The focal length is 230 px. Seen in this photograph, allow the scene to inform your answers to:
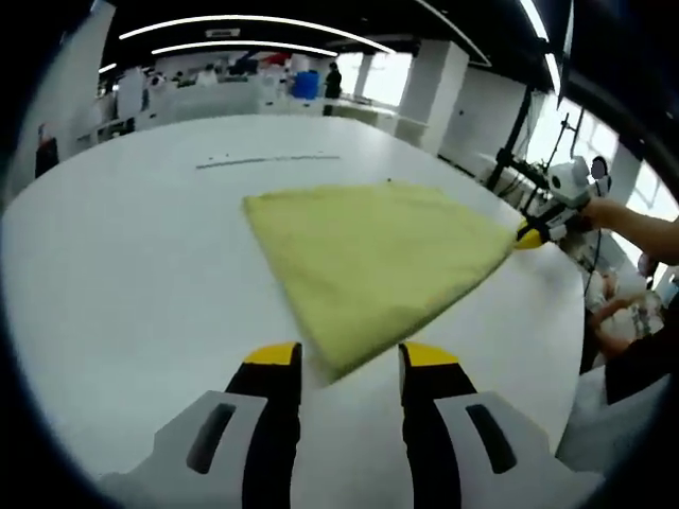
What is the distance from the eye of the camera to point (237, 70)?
150.60 inches

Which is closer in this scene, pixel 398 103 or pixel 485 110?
pixel 485 110

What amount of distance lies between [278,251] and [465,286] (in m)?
0.190

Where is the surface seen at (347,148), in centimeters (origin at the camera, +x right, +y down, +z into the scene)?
(-0.3, -24.6, 51.4)

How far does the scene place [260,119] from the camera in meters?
0.676

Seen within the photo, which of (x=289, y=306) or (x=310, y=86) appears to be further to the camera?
(x=310, y=86)

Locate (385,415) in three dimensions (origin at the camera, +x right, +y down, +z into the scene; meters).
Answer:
(0.022, 0.099, 0.108)

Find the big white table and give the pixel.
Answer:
(127,318)

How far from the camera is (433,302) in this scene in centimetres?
18.7

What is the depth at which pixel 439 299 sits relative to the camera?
193 millimetres

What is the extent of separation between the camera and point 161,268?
0.474 ft

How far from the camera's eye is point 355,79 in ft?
16.575

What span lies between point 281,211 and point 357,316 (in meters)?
0.145

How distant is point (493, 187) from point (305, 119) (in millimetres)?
800

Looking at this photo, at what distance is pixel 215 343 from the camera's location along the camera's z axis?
11.8cm

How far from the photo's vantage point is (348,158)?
1.480 feet

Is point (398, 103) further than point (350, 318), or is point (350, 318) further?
point (398, 103)

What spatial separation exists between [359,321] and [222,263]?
0.398 ft
